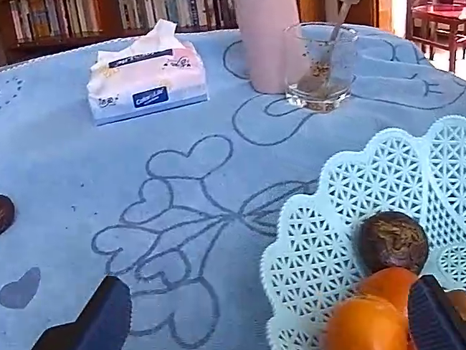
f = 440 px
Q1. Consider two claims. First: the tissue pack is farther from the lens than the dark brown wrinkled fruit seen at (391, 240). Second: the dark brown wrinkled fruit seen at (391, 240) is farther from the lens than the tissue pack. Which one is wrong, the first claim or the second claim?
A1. the second claim

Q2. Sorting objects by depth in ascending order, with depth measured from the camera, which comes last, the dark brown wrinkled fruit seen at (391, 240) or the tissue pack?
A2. the tissue pack

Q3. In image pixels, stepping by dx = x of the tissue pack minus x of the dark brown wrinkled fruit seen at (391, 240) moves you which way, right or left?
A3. left

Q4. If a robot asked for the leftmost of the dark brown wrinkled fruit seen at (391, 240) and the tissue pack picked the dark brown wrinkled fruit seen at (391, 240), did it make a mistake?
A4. yes

